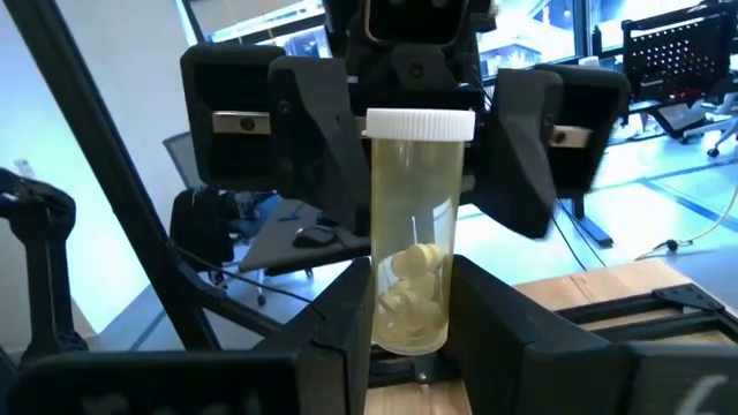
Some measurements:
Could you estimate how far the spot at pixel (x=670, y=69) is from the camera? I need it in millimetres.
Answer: 1792
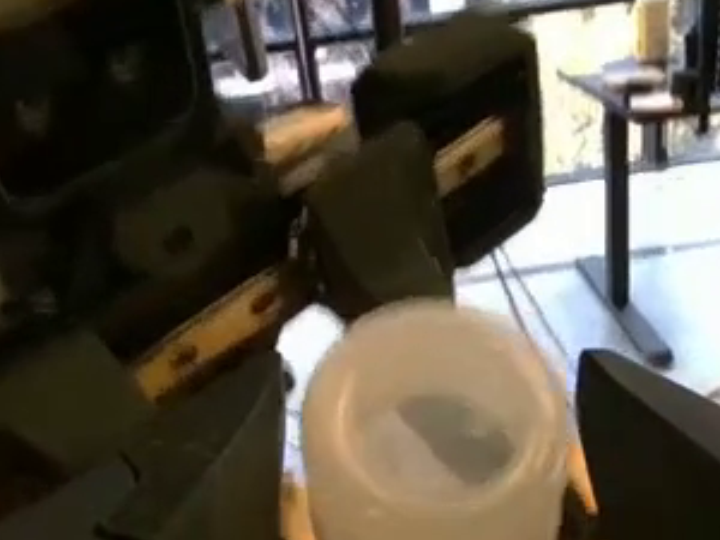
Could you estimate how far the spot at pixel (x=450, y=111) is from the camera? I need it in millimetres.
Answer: 171
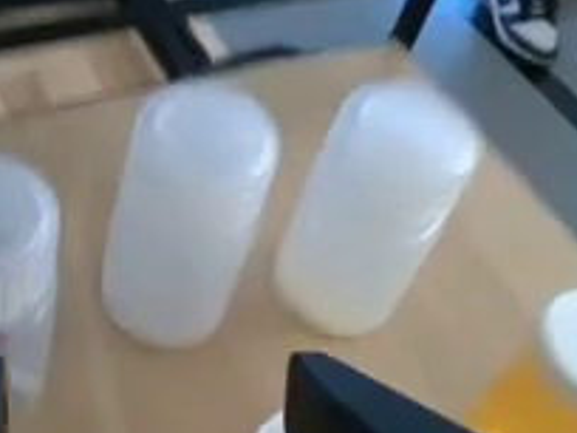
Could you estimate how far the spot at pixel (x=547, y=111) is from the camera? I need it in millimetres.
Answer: 2007
